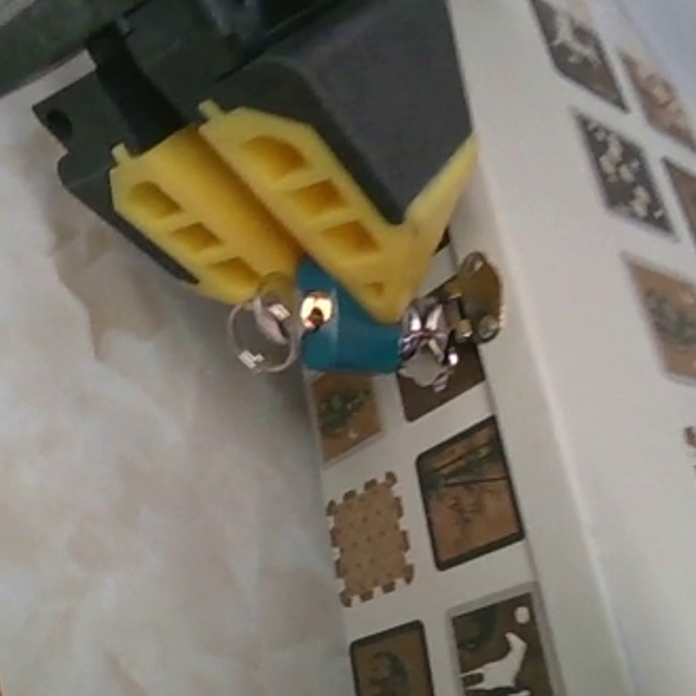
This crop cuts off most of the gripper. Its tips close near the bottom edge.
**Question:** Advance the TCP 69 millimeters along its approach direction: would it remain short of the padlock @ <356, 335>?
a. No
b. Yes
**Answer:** b

